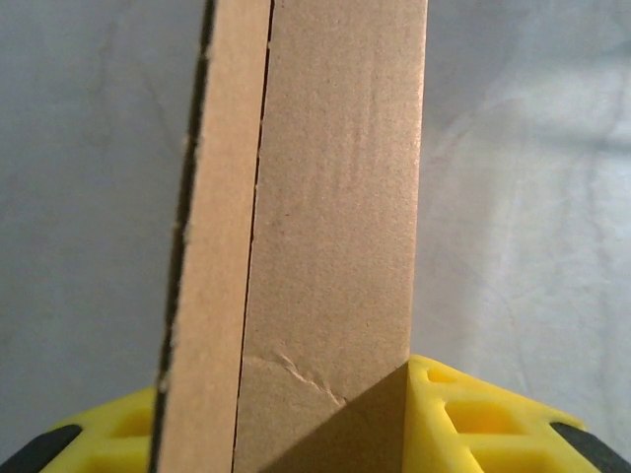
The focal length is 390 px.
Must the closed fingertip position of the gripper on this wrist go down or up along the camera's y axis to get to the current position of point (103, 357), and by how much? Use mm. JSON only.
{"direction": "down", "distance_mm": 30}

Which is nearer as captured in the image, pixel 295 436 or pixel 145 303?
pixel 295 436

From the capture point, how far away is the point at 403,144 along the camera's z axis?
8.1 cm

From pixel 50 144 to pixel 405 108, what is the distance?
23.5cm

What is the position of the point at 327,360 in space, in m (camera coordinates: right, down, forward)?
(0.003, 0.023, 0.073)

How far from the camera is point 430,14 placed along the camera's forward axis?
0.853 feet

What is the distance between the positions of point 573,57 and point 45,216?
35.0 centimetres

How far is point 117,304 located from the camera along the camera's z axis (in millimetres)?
215

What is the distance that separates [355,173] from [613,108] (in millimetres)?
266

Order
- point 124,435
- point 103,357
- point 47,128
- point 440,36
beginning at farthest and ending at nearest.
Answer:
point 440,36 > point 47,128 > point 103,357 > point 124,435

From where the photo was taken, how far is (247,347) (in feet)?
0.229

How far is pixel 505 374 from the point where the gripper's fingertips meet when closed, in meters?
0.168

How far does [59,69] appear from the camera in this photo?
24.3cm

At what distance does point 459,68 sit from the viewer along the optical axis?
253 millimetres

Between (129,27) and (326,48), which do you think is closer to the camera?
(326,48)

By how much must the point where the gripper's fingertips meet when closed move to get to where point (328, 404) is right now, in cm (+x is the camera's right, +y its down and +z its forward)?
(0.3, -0.4, -2.0)

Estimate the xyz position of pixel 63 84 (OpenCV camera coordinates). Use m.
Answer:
(-0.155, -0.097, 0.242)

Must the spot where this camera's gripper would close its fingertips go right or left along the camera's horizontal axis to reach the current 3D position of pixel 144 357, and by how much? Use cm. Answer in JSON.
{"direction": "left", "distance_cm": 9.1}

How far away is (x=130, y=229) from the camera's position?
22.4 cm

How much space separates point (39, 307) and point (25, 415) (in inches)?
2.19

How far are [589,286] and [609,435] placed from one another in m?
0.081

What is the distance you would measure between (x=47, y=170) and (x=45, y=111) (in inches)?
1.55

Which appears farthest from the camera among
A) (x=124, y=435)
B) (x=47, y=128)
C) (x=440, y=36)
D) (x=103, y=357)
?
(x=440, y=36)

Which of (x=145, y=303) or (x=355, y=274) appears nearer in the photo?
(x=355, y=274)

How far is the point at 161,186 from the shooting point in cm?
23.0

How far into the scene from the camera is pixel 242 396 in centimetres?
6.8

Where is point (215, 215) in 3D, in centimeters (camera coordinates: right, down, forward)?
(-1.4, -0.3, 5.6)
